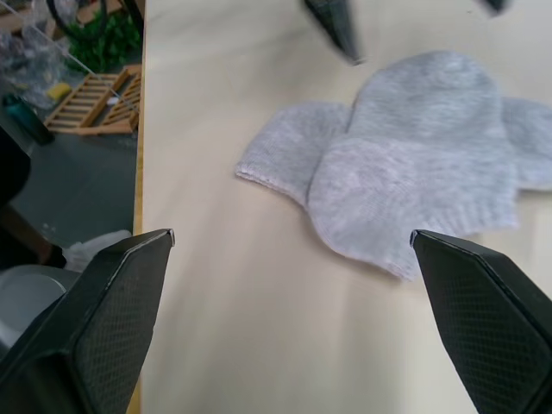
What's the distance to pixel (206, 214) from the camera position in m?
~0.182 m

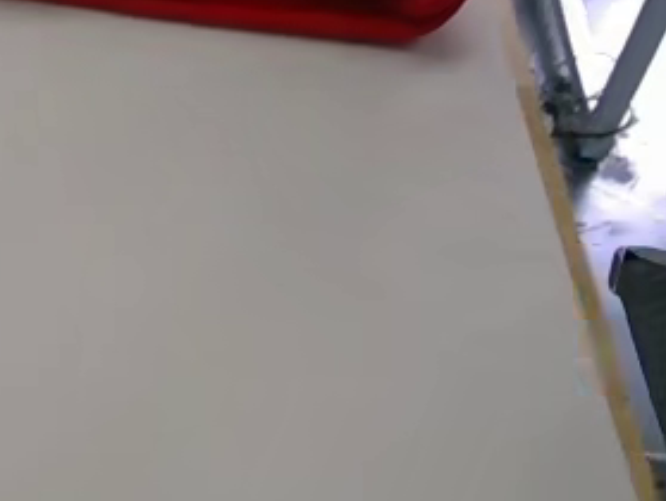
What's the distance to pixel (507, 82) from the camera position in m?
~0.376 m

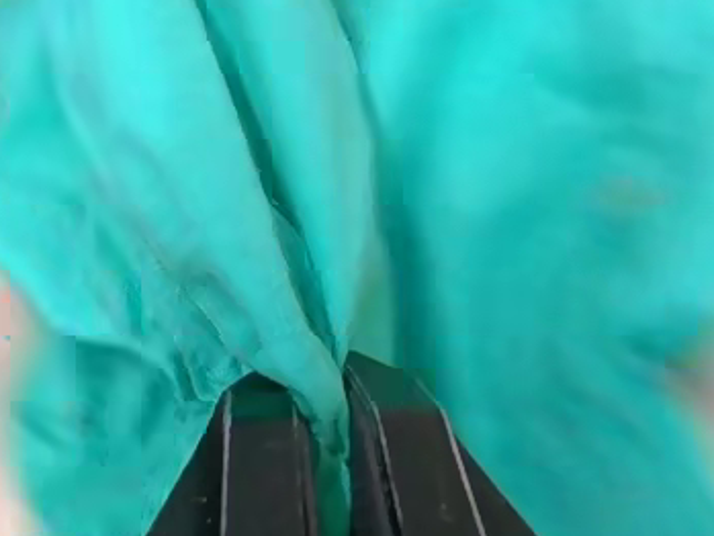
What's the distance to pixel (211, 301) from the camera position in m?
~0.096 m

